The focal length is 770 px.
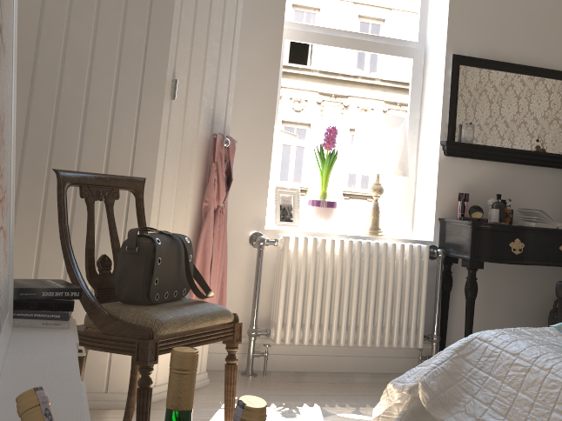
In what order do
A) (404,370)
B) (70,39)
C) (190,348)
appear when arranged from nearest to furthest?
(190,348)
(70,39)
(404,370)

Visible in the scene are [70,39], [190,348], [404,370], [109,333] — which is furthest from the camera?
[404,370]

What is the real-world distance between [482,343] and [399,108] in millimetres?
2174

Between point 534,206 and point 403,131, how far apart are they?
0.93 meters

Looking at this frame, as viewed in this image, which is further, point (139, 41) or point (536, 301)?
point (536, 301)

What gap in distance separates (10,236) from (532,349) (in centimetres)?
150

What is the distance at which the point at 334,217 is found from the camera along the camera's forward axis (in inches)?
162

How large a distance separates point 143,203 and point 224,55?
2.94 feet

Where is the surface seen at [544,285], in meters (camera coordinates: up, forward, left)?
(-0.42, 4.41, -1.49)

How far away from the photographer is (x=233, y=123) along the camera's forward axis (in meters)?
3.87

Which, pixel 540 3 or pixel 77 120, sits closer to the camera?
pixel 77 120

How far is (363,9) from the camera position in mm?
4341

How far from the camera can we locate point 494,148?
4218 millimetres

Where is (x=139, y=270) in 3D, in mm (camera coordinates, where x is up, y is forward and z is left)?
(-184, 2501, 447)

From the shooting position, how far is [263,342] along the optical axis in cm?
394

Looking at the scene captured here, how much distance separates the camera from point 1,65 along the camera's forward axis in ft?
5.54

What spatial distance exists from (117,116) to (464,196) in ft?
6.78

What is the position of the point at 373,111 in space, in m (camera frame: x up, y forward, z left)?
(0.56, 4.35, -0.53)

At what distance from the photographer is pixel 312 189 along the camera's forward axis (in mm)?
4268

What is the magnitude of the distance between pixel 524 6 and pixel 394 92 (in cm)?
91

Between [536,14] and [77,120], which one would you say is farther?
[536,14]

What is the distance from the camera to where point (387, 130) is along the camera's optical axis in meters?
4.05

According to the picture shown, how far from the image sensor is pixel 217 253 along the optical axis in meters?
3.47
